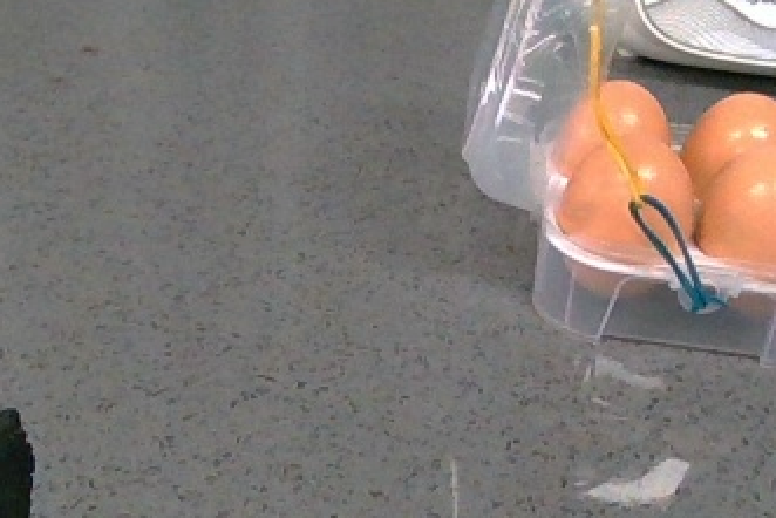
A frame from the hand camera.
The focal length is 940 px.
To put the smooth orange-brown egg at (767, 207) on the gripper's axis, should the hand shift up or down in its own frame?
down
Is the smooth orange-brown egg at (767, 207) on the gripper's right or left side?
right
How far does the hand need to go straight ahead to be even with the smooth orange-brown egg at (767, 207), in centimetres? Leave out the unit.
17.7
